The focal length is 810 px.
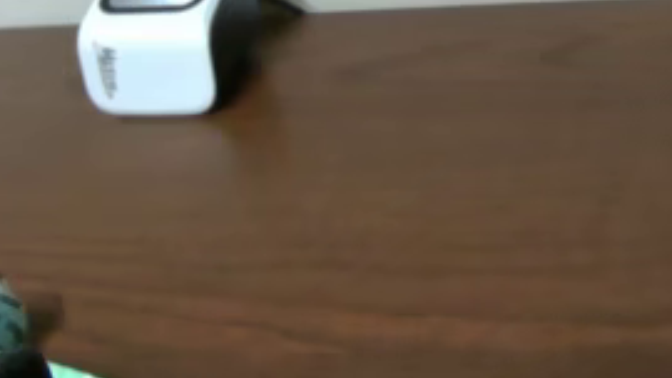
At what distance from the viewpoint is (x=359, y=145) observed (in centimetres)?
45.5

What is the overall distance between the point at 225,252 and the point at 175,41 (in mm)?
149

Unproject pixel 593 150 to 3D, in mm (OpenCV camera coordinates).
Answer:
(136, -20, 411)

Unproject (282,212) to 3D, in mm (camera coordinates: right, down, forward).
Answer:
(-25, 11, 416)

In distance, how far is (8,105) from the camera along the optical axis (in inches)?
22.42

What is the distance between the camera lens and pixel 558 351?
1.018 feet

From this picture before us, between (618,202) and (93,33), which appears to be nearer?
(618,202)

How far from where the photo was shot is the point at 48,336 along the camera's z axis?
0.372 metres

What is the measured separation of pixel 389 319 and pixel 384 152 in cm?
12.6

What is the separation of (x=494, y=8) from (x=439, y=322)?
1.021 feet

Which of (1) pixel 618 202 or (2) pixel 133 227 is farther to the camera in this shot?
(2) pixel 133 227

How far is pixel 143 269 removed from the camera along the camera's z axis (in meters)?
0.399

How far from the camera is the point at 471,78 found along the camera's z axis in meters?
0.495

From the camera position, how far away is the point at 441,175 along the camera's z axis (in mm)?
419

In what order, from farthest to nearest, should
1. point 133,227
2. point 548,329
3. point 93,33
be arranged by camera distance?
point 93,33 > point 133,227 > point 548,329

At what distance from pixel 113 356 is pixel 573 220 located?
0.208 m

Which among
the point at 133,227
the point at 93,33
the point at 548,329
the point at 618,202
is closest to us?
the point at 548,329

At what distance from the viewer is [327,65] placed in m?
0.544

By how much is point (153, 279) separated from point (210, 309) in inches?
1.53

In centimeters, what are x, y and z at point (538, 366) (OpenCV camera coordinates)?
(7.8, 6.7, 30.5)

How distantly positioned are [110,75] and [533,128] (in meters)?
0.256

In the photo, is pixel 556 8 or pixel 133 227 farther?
pixel 556 8

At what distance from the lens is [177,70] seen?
19.43 inches
